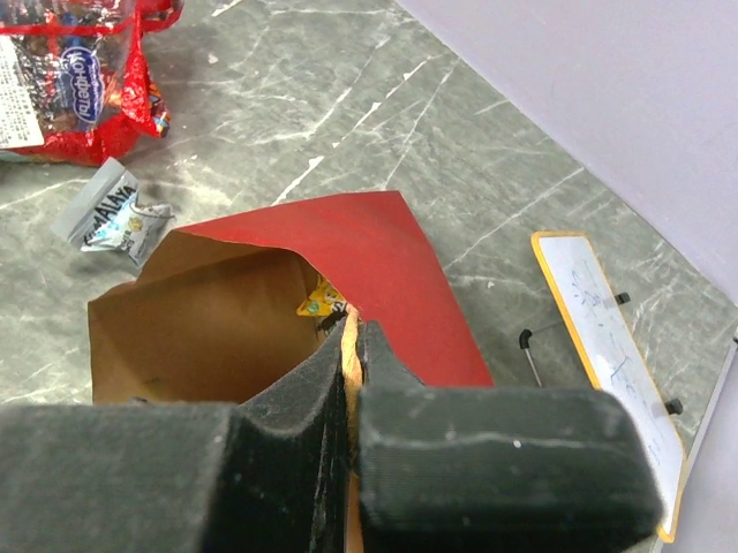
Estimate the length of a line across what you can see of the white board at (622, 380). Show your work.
True span ≈ 29.6 cm
Edge pixels: (557, 234), (679, 507)
Span in the image = sqrt((679 - 557)^2 + (507 - 234)^2) = 299 px
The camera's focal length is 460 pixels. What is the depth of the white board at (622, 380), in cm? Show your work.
Depth = focal length * true span / span in the image = 460 * 29.6 / 299 = 45.5 cm
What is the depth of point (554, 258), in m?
0.448
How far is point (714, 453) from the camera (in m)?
0.596
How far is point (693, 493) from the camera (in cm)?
57.5
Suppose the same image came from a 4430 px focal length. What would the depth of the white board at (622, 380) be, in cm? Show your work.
Depth = focal length * true span / span in the image = 4430 * 29.6 / 299 = 438.6 cm
